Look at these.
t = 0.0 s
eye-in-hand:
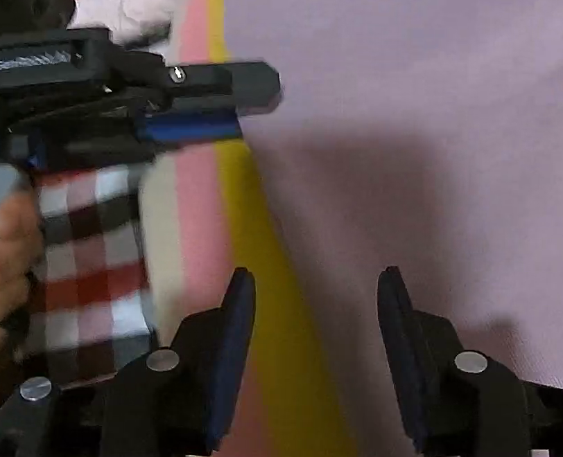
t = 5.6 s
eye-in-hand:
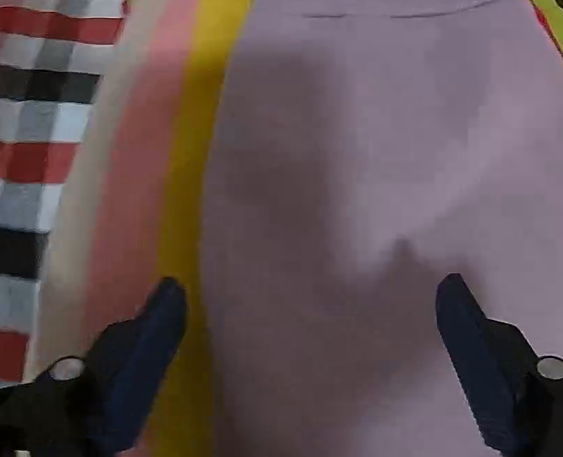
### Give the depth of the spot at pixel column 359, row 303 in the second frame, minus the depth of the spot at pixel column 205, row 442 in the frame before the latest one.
2.2 inches

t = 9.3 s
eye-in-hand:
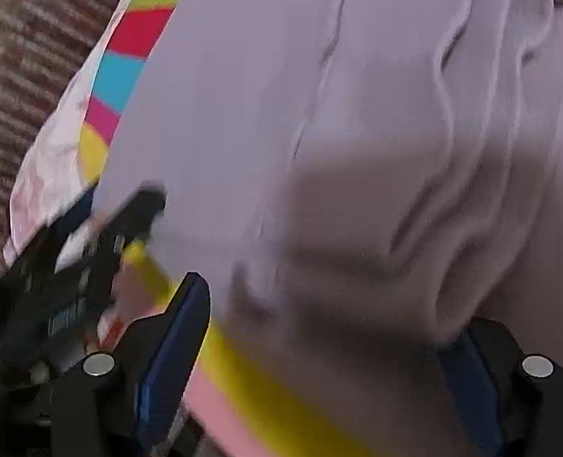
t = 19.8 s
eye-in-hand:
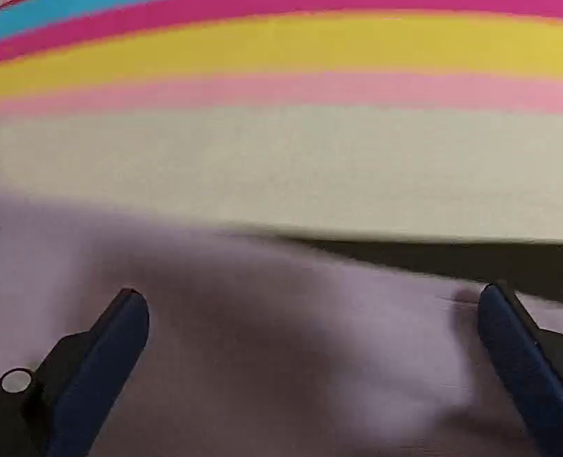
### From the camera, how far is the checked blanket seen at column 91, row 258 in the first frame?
~17.7 inches

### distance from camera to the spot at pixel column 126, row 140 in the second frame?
~5.4 inches

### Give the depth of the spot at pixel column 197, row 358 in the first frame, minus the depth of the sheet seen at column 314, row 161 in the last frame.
-3.2 inches

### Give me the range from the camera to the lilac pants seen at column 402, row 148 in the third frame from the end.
~5.8 inches

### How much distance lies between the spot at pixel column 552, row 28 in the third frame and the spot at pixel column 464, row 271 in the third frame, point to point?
~3.3 inches

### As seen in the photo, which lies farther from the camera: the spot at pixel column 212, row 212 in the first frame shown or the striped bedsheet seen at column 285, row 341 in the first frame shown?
the spot at pixel column 212, row 212 in the first frame shown

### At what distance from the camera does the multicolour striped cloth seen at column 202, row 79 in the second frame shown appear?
~6.0 inches

